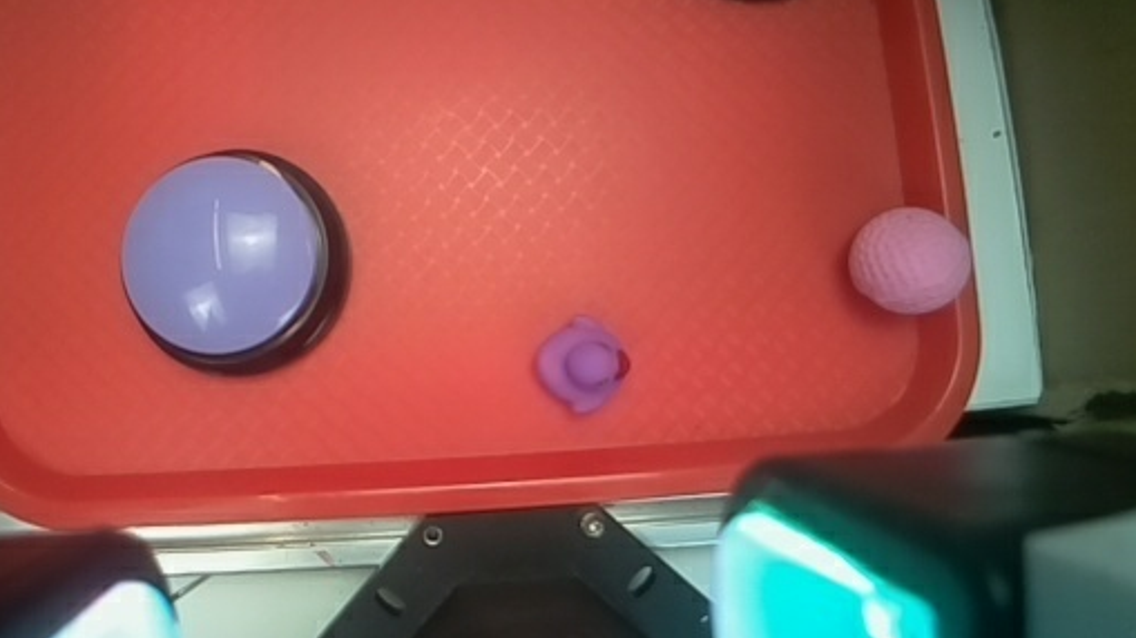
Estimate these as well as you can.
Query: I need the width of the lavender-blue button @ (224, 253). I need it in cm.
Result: About 7.0 cm
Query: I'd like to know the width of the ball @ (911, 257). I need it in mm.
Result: About 42 mm
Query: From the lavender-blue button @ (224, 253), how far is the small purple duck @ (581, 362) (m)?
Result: About 0.130 m
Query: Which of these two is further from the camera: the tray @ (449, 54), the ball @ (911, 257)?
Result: The tray
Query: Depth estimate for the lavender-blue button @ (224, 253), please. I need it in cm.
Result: About 24.9 cm
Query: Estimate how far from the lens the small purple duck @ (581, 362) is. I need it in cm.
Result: About 26.4 cm
